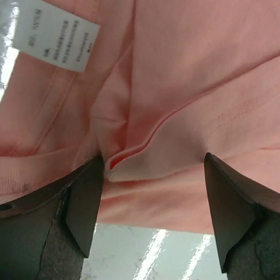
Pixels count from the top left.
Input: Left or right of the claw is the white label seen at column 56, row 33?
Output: left
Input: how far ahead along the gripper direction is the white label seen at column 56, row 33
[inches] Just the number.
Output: 1.4
